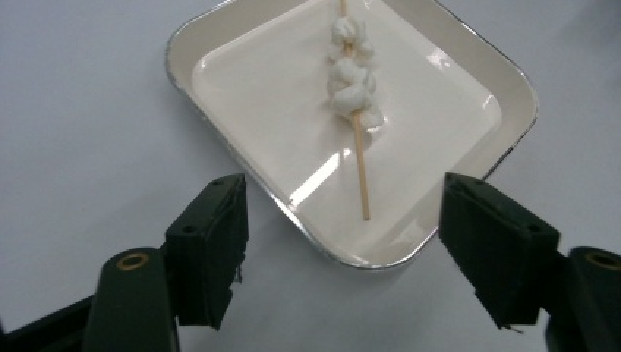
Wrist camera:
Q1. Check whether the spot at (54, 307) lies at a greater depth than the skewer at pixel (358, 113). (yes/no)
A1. No

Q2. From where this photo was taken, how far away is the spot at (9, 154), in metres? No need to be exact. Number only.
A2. 0.14

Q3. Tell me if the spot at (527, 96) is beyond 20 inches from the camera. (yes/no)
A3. No

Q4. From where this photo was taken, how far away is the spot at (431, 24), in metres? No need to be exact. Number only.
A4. 0.19

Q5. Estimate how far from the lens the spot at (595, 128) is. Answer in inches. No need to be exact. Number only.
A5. 7

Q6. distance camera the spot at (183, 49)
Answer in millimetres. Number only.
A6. 154

